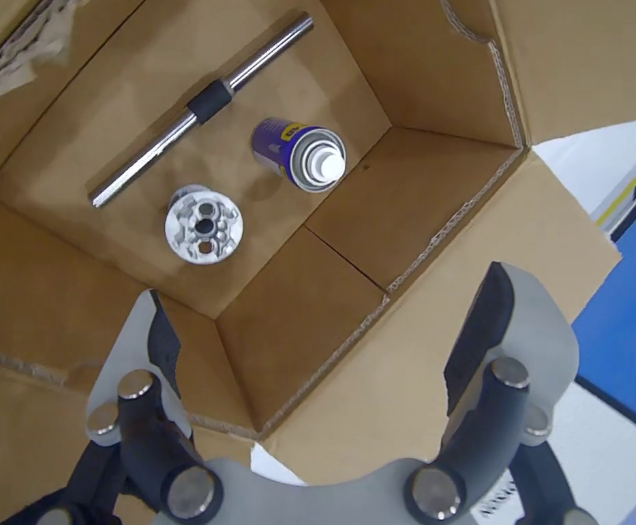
Input: camera-to-point 613,436 minus camera-to-point 374,352?
(A) 2.30 meters
(B) 1.31 meters
Output: (B) 1.31 meters
Input: How far is point 528,110 from me, looking through this camera?
(A) 0.32 meters
(B) 0.22 meters
Output: (B) 0.22 meters
Input: I need to know which of point 45,193 and point 28,443 is farther from the camera.
(A) point 45,193
(B) point 28,443
Output: (A) point 45,193
Input: What's the spatial distance between point 374,352 and point 613,436?
(A) 1.01 meters
(B) 2.13 meters
(C) 4.48 meters
Output: (B) 2.13 meters
Input: What distance is point 467,155 from the camera at?
(A) 0.40 meters
(B) 0.58 meters
(C) 0.19 meters
(D) 0.27 meters
Output: (D) 0.27 meters
Input: Please report the distance between the lens and point 299,425.
(A) 0.25 meters
(B) 0.43 meters
Output: (A) 0.25 meters
